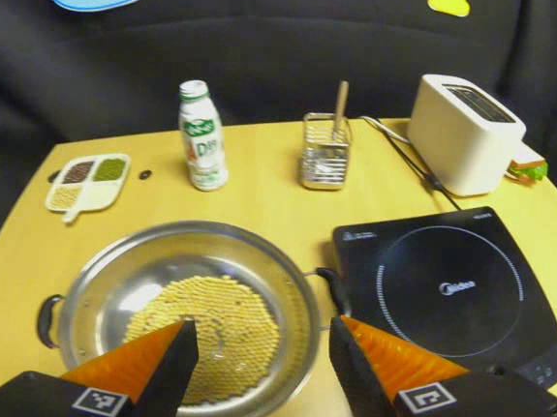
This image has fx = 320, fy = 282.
1. In this image, which is closer: the surface at (67, 19) or the surface at (360, 282)?
the surface at (360, 282)
2. Is the surface at (167, 257) at a shallower depth than the induction cooktop at (448, 293)? Answer yes or no.
no
3. How far back from the lens is the surface at (322, 83)?
68.9 centimeters
4. What's the distance to the surface at (501, 172) from the camera position?
43.5 centimeters
